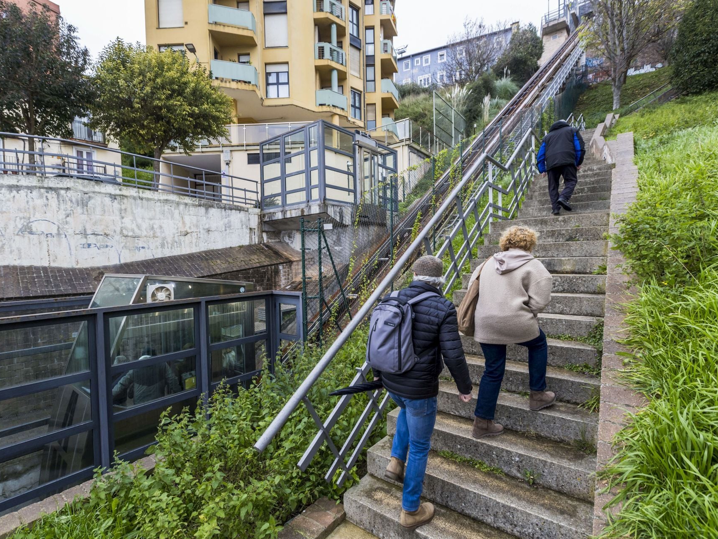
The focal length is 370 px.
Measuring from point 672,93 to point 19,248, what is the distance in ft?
69.5

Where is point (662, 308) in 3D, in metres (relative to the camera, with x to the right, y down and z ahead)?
(2.10, 0.27, 2.71)

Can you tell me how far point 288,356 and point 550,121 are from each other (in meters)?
11.4

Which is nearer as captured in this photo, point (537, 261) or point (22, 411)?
point (537, 261)

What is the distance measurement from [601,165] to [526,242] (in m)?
5.34

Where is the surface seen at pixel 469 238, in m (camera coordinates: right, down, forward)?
(1.41, -0.40, 4.88)

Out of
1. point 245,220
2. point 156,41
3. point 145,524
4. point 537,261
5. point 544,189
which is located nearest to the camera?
point 145,524

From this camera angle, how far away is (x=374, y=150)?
13260mm

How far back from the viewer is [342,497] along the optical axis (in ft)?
9.59

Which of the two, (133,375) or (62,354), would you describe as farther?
(133,375)

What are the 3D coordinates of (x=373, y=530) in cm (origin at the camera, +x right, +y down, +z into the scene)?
(10, 179, 258)

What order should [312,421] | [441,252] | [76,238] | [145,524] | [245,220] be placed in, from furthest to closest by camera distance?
1. [245,220]
2. [76,238]
3. [441,252]
4. [312,421]
5. [145,524]

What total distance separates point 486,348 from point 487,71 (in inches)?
1272

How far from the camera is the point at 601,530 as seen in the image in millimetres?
1857

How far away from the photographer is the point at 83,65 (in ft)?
36.5

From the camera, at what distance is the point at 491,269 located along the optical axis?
2.79 meters

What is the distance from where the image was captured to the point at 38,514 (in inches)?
99.3

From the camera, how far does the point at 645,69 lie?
25048mm

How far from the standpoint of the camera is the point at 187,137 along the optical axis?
13.6 m

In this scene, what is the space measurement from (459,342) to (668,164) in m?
4.65

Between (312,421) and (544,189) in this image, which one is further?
(544,189)

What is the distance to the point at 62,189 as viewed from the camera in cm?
872

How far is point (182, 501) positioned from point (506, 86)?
94.0ft
